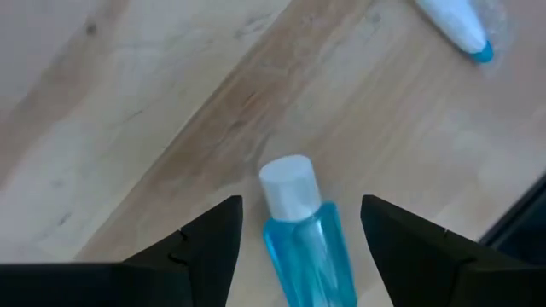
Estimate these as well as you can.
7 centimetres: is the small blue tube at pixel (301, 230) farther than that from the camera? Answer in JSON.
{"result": true}

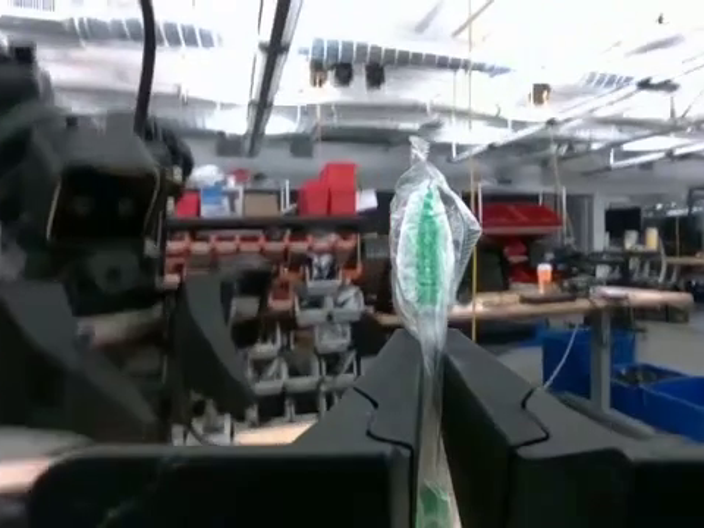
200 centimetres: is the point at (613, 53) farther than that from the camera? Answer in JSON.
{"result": true}

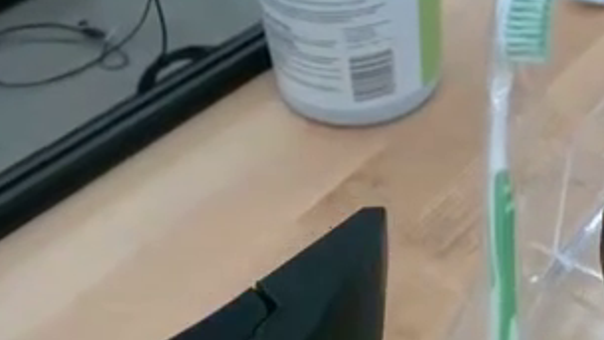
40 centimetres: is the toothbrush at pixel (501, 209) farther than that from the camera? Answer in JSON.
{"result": false}

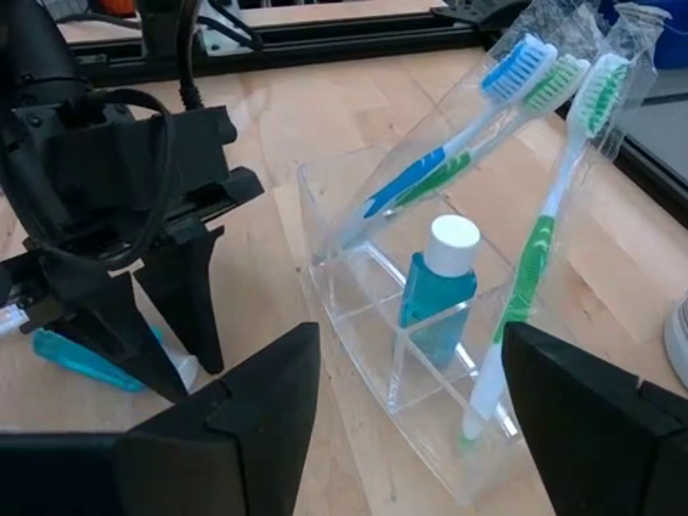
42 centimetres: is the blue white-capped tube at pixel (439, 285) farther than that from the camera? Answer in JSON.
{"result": false}

